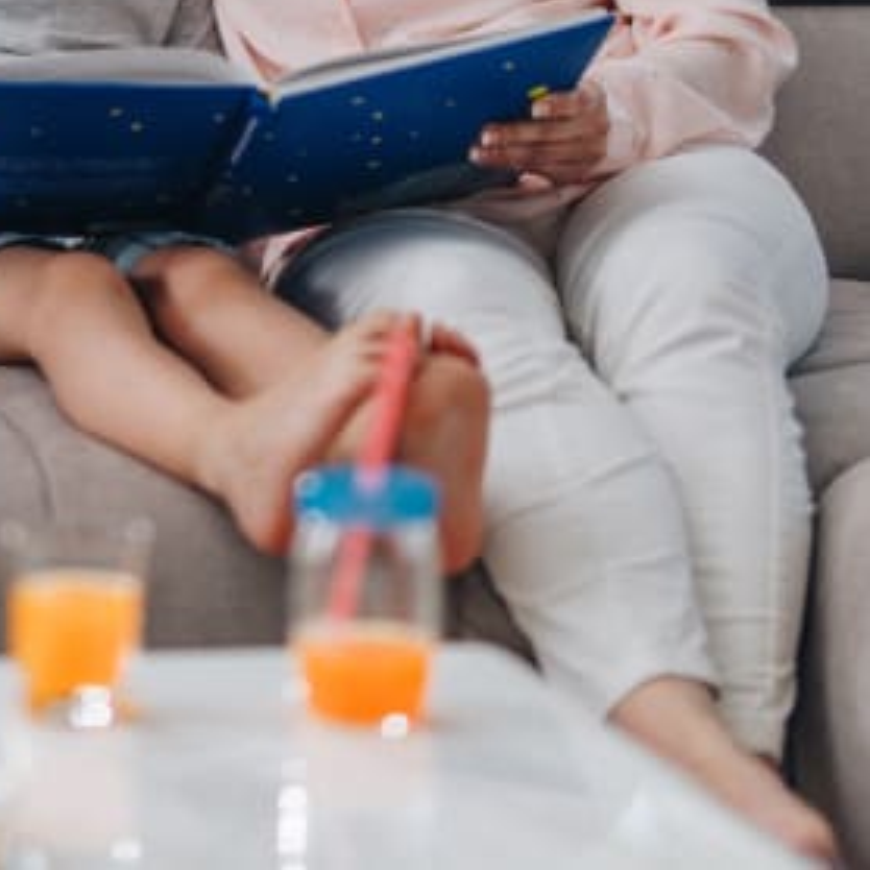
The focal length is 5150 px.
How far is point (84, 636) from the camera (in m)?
2.629
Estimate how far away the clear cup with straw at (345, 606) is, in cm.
262.1
